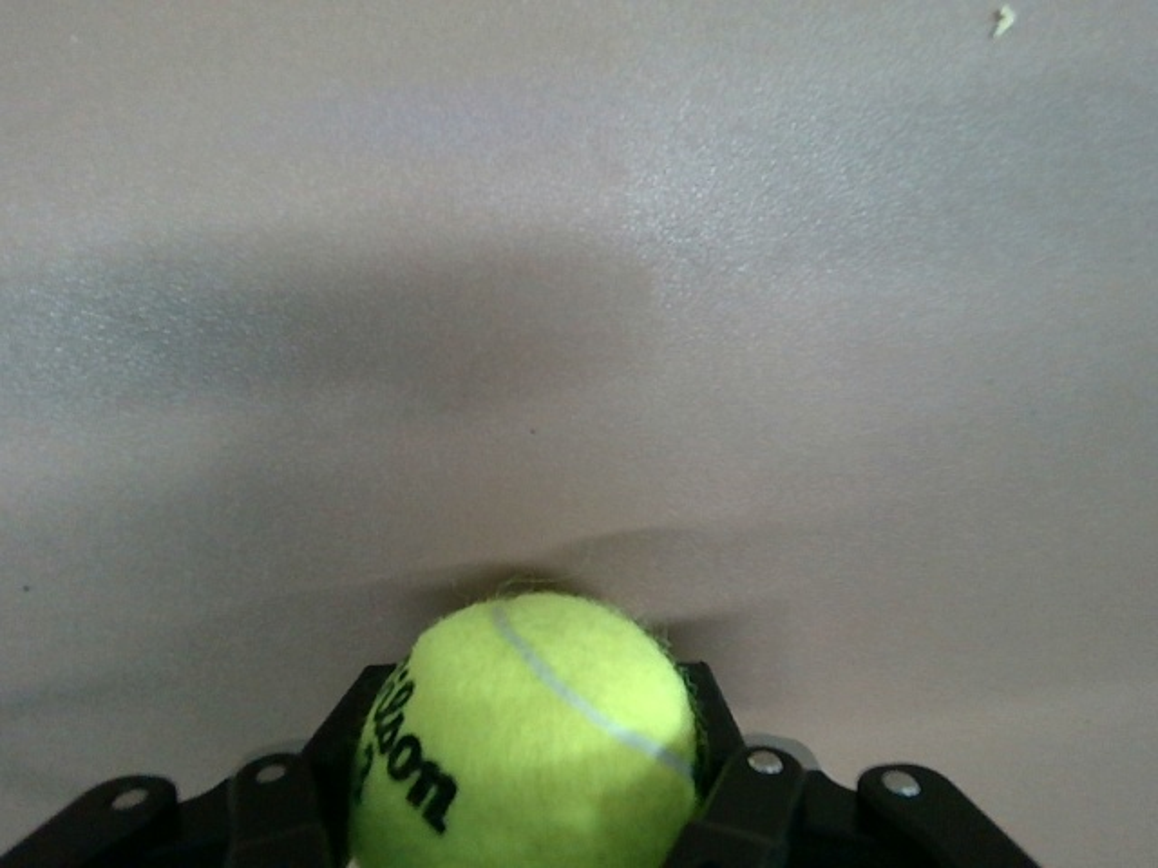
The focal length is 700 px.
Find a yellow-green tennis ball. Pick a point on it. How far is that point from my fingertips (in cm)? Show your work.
Where the fingertips would meet: at (537, 691), depth ≈ 16.4 cm
Yellow-green tennis ball: at (529, 740), depth ≈ 11.2 cm
Forward = object depth - fingertip depth = 11.2 - 16.4 = -5.2 cm
Right of the fingertips ≈ 0.2 cm
Down from the fingertips ≈ -1.1 cm
Distance = √(forward² + right² + down²) = √((-5.2)² + 0.2² + (-1.1)²) = 5.3 cm
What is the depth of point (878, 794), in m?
0.102
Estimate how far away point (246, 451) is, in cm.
14.7
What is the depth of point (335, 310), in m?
0.141
